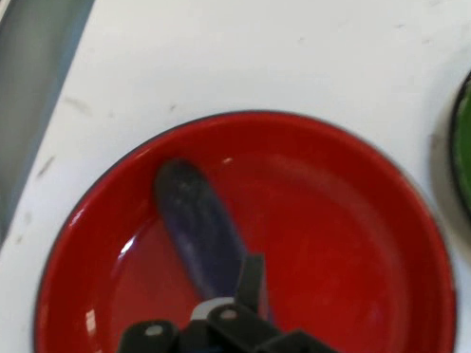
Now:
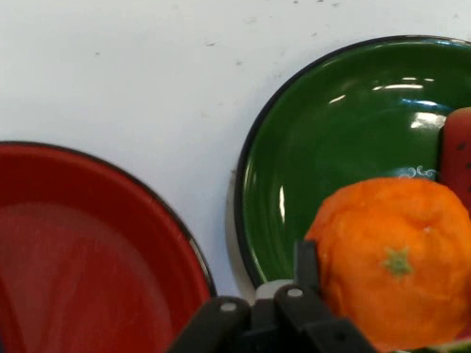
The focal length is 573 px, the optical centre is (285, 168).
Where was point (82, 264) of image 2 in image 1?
[313, 210]
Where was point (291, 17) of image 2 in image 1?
out of view
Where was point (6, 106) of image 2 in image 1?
[233, 83]
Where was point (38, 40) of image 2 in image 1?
[252, 28]
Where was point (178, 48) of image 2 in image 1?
[371, 31]
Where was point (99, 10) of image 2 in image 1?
[299, 1]
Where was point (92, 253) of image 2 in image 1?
[320, 202]
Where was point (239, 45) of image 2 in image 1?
[425, 25]
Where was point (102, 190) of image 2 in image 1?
[330, 148]
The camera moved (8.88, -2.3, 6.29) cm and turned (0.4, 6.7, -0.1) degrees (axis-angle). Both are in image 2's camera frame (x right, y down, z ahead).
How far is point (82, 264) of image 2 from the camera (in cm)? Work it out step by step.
Same point in image 1: (313, 210)
Lens distortion: small
With the camera's turn undone = (313, 210) rotated by (-0.4, -6.7, 0.1) degrees = (246, 214)
Parallax in x = 246 - 82 = 164 px
Pixels from centre = 246 - 285 = -39 px
Depth = (focal length * move right - pixels from centre * move ahead) / parallax = (573 * 8.88 - (-39) * 6.29) / 164 = (5088.24 - (-245.31)) / 164 = 5333.55 / 164 = 32.5 cm
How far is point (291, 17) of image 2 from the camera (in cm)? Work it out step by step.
Same point in image 1: out of view, so can't triangulate
Depth ≈ 41.2 cm
